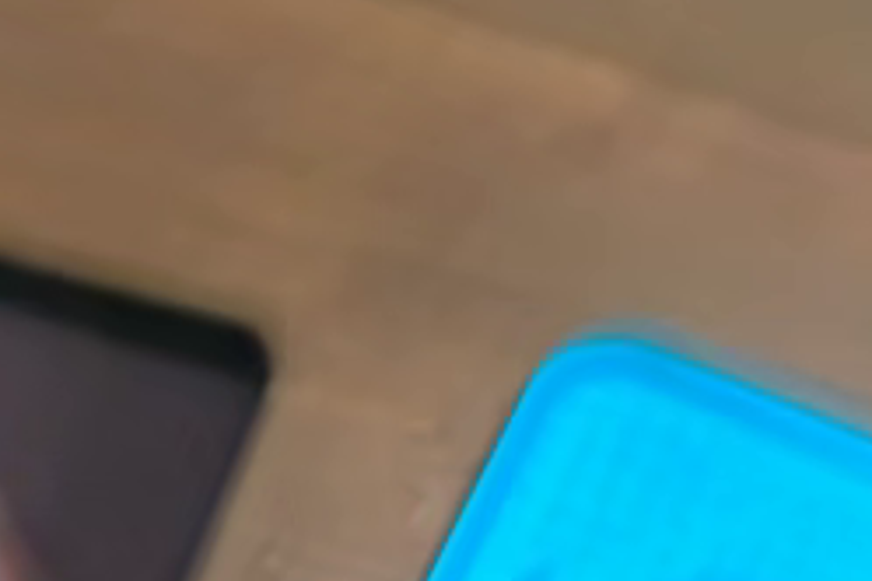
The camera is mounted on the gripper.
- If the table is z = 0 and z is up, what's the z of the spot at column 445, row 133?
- 0.0 cm
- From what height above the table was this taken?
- 47.9 cm
